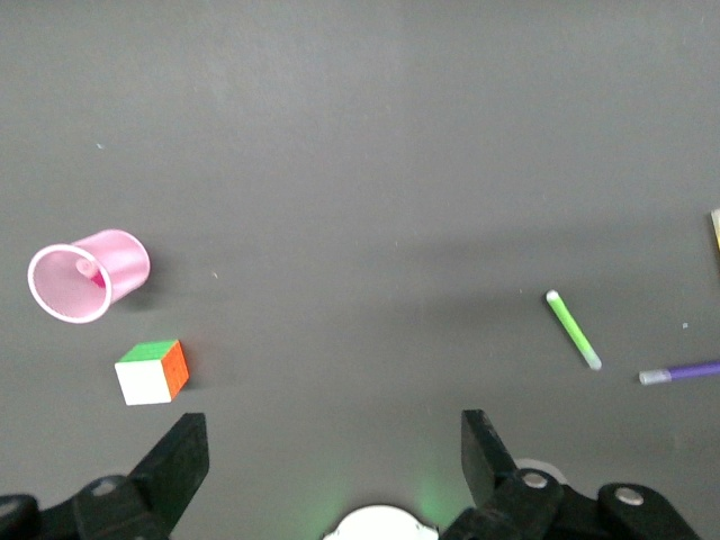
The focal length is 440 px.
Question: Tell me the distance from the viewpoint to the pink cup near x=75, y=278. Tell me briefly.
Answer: Approximately 52.1 cm.

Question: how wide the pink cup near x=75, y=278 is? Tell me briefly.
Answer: Around 8.9 cm across.

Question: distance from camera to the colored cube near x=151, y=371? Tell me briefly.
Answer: 55.0 cm from the camera.

